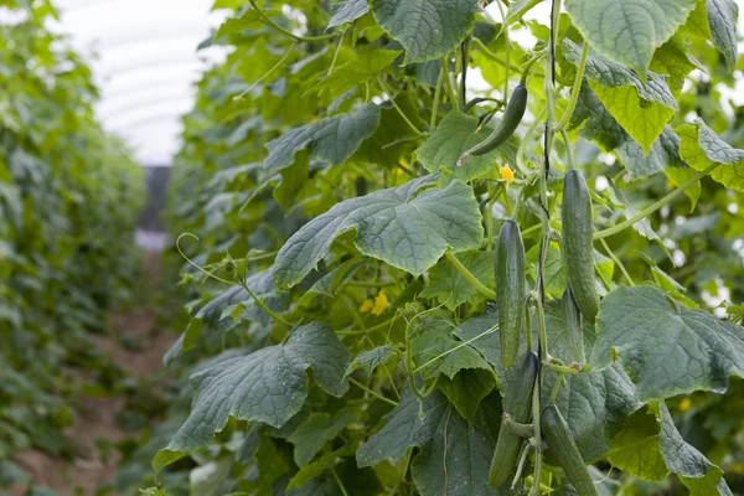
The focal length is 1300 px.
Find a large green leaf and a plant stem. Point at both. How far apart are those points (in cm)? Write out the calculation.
Large green leaf: pixel (388, 227), depth ≈ 138.0 cm
Plant stem: pixel (654, 205), depth ≈ 144.6 cm
Gap across the image ≈ 29.8 cm
Depth gap = 144.6 − 138.0 = 6.6 cm
Total distance = √(gap across the image² + depth gap²) = √(29.8² + 6.6²) = 30.5 cm
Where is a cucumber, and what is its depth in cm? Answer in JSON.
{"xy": [579, 243], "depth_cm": 126.1}
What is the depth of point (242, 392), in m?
1.522
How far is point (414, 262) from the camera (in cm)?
132.9
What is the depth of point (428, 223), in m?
1.372
